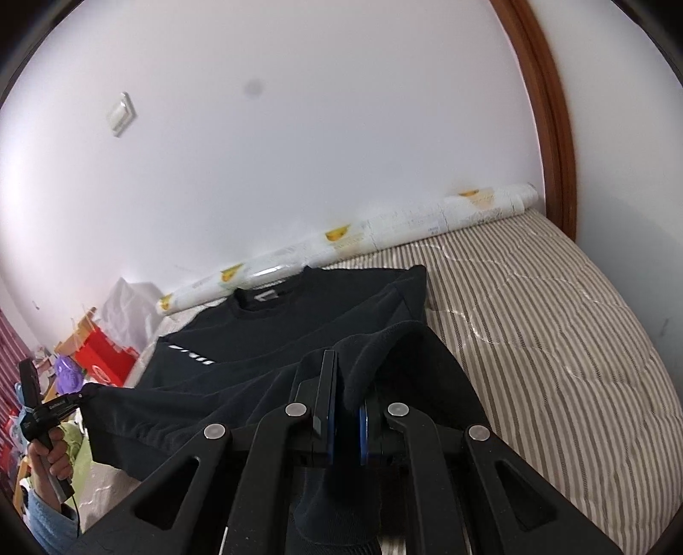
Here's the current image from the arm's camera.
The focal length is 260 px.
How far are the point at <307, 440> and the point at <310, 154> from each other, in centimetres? 43 centimetres
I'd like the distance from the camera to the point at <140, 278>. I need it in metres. 0.58 metres, roughly.
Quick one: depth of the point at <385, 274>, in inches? It's about 14 inches away.
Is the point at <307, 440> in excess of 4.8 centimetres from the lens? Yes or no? Yes
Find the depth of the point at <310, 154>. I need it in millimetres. The depth is 399 millimetres.
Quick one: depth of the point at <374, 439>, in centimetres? Looks like 7 centimetres.
